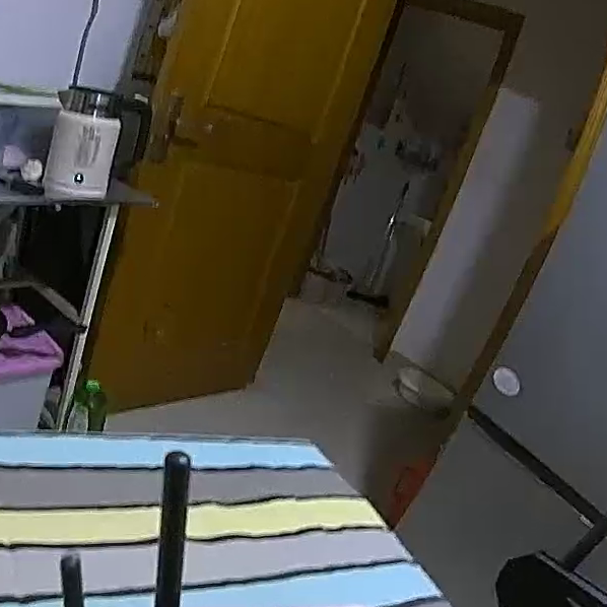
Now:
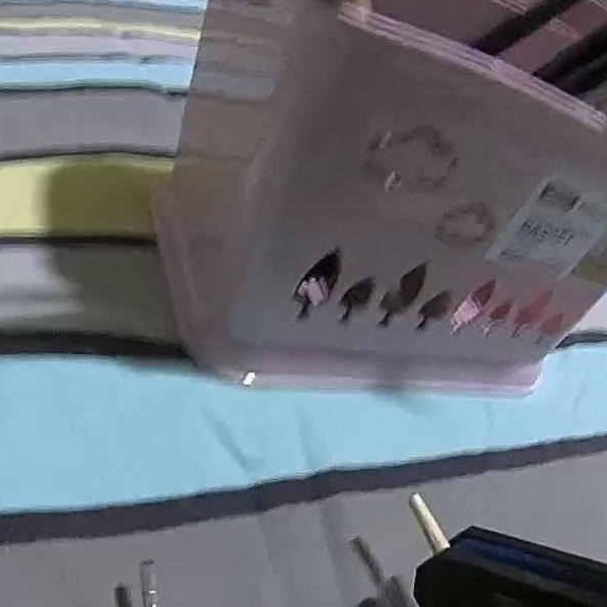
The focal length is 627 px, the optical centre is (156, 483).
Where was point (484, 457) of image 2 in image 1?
out of view
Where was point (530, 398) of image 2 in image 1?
out of view
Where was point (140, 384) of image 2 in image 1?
out of view
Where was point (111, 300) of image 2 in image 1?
out of view
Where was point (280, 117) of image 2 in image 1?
out of view
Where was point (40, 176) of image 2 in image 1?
out of view
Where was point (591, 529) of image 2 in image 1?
out of view
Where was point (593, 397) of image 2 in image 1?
out of view
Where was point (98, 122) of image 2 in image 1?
out of view
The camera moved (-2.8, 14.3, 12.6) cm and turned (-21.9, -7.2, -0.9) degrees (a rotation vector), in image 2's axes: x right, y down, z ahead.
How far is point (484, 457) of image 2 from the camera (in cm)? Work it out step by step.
Same point in image 1: out of view, so can't triangulate
Depth ≈ 18.2 cm
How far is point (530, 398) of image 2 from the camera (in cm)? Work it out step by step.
Same point in image 1: out of view, so can't triangulate
Depth ≈ 20.1 cm
